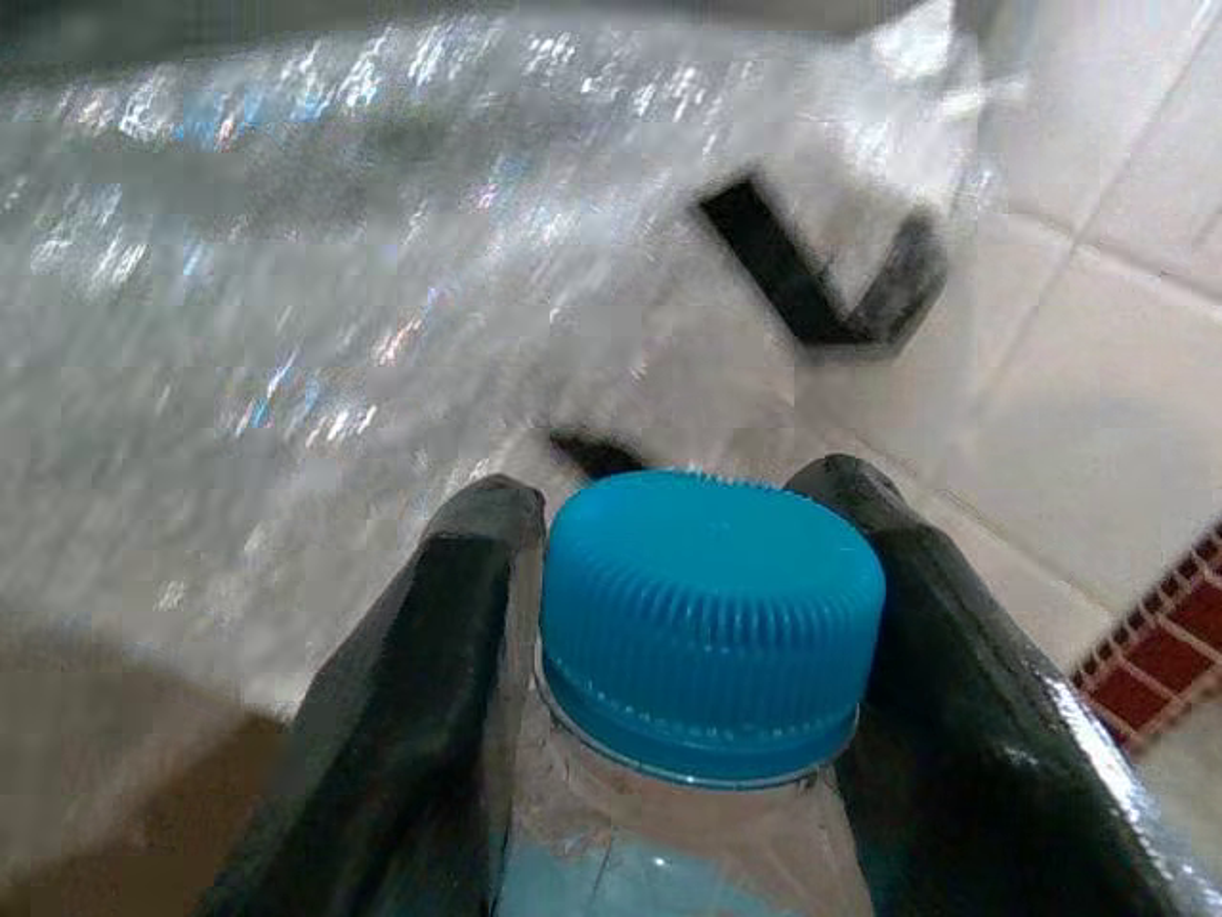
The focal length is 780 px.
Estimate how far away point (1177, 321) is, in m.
0.520
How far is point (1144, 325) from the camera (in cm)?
53.3
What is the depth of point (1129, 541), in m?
0.567
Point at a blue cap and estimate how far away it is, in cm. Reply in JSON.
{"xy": [713, 614], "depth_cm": 6.1}
